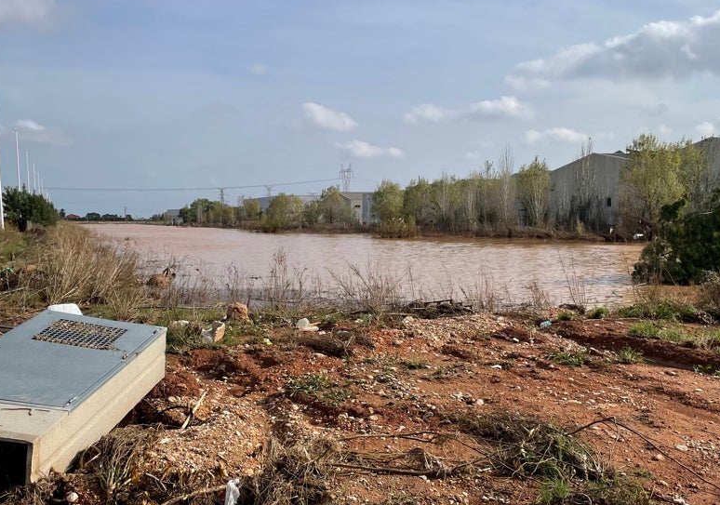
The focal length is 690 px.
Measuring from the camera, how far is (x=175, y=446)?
5622 mm

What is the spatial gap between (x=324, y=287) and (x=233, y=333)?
9738 millimetres

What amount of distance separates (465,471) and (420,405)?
1.67 meters

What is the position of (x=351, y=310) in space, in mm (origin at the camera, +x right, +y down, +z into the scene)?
(-180, 1172, 13958)

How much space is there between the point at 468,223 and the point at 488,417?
59.5m

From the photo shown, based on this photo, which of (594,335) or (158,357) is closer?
(158,357)

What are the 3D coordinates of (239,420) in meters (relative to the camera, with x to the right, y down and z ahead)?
(-1.16, 1.63, 6.63)

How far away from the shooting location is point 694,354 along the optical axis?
10.3 metres

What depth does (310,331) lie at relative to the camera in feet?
36.6

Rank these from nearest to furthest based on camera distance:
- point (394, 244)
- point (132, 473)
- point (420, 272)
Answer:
point (132, 473) → point (420, 272) → point (394, 244)

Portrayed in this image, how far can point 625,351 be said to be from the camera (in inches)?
411

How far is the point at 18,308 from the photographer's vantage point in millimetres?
11747

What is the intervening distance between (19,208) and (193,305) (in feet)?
144

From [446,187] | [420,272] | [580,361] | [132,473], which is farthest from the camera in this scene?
[446,187]

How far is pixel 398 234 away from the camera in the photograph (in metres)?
66.4

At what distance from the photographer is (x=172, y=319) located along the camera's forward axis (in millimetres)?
11901

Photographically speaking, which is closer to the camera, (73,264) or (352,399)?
(352,399)

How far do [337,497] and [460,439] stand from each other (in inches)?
67.6

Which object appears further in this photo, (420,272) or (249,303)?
(420,272)

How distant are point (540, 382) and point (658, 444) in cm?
215

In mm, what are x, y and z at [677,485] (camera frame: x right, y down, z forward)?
(2637, 1933, 5687)

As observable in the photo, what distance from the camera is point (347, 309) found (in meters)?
14.3

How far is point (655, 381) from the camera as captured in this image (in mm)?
8844
